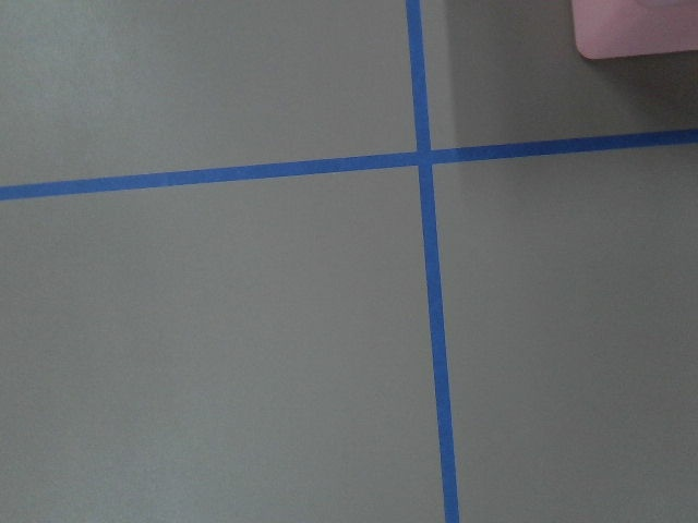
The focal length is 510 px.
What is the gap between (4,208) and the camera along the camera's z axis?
37.1 cm

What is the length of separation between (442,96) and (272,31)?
0.430 feet

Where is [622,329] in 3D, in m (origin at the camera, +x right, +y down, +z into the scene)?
(0.192, 0.046, 0.357)

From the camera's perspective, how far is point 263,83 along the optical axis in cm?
36.5

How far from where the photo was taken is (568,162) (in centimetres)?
35.8

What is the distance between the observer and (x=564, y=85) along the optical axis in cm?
35.8

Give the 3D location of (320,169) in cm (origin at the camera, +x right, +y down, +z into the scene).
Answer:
(-2.1, -6.8, 36.3)

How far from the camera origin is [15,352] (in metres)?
0.370

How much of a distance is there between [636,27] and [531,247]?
0.485 feet

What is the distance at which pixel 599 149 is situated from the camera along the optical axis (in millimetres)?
358

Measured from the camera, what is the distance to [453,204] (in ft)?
1.184

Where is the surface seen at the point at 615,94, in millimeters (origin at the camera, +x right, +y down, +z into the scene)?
(188, -120, 357)

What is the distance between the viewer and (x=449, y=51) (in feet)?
1.184

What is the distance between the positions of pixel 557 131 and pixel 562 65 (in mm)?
46

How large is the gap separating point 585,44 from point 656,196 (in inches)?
4.61

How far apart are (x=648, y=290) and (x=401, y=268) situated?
174mm

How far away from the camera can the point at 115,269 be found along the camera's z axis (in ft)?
1.208

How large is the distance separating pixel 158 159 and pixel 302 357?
177 mm
